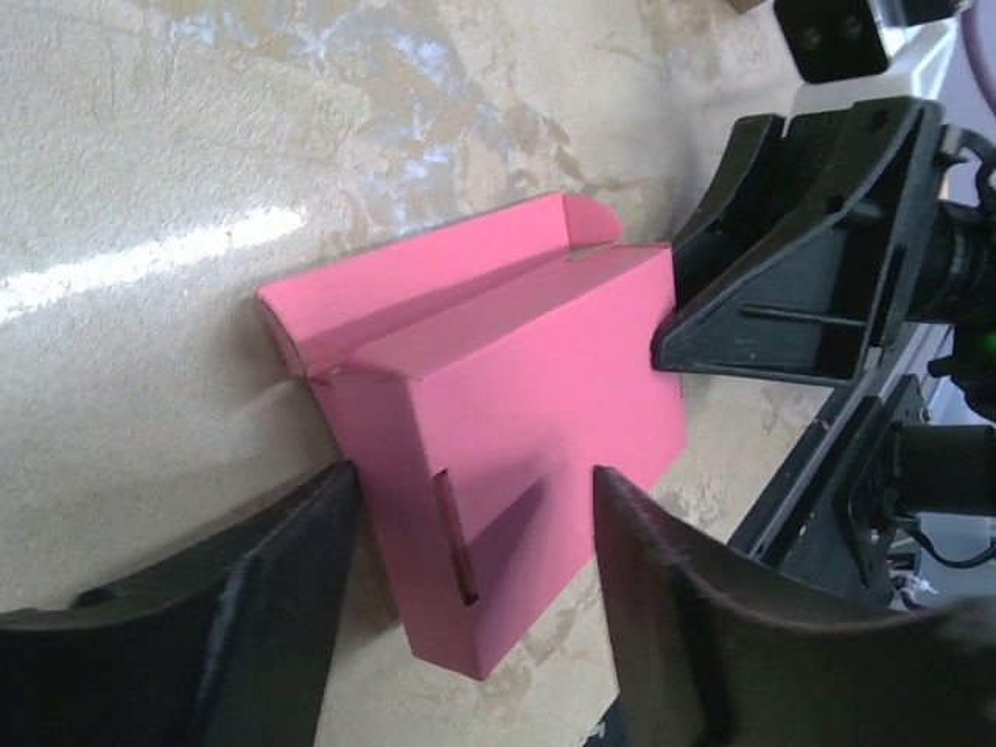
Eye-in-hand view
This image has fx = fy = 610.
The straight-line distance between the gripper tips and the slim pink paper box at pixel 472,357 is 33 millimeters.
